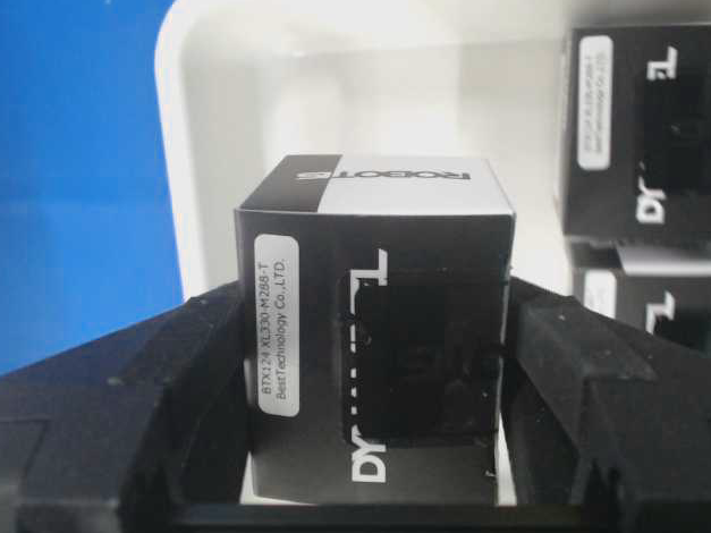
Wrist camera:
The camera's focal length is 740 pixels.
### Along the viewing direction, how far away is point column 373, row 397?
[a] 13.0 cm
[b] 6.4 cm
[a]

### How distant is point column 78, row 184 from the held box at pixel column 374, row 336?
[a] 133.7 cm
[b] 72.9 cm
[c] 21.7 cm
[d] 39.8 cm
[c]

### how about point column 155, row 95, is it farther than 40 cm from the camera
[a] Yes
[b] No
[b]

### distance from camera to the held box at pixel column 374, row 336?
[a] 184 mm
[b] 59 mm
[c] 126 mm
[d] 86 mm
[c]

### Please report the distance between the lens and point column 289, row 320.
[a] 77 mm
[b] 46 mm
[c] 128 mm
[c]

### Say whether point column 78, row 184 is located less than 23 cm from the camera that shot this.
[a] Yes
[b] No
[b]

